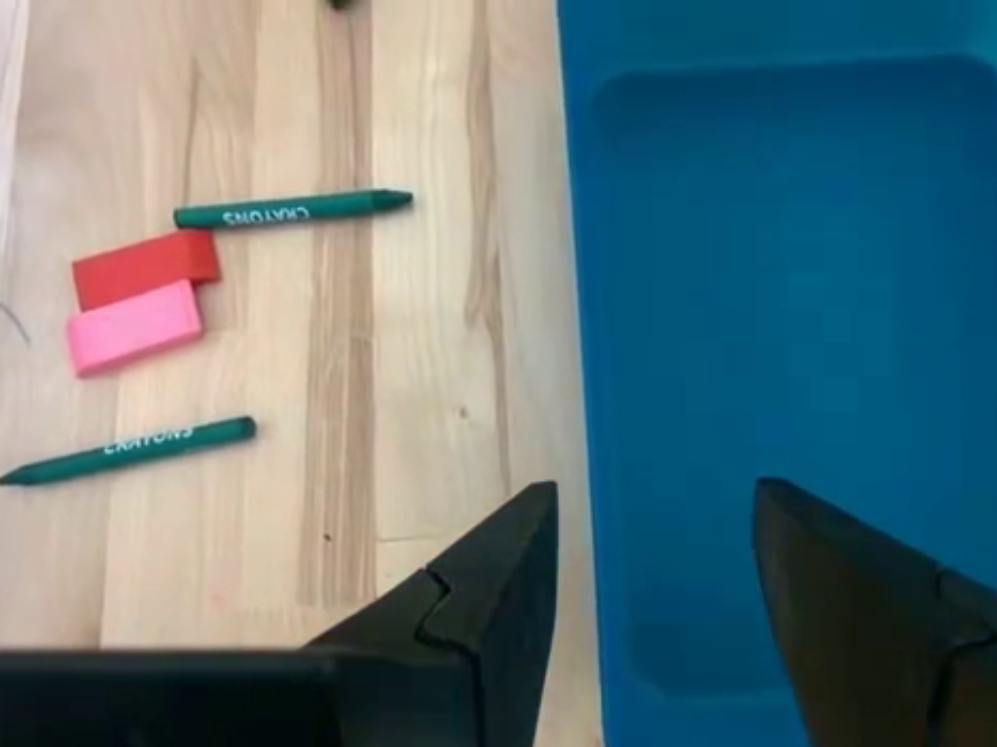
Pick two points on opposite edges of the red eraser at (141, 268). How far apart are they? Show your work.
True span ≈ 5.1 cm
Endpoints: (76, 284), (215, 252)
Apparent span = √((215 − 76)² + (284 − 252)²) = 143 px
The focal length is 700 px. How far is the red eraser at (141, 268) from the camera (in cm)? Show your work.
Distance = focal length × true span ÷ apparent span = 700 × 5.1 ÷ 143 = 25.0 cm
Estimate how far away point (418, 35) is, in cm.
27.6
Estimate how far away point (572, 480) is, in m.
0.238
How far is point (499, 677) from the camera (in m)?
0.066
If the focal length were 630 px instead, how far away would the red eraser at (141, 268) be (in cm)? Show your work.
Distance = focal length × true span ÷ apparent span = 630 × 5.1 ÷ 143 = 22.5 cm
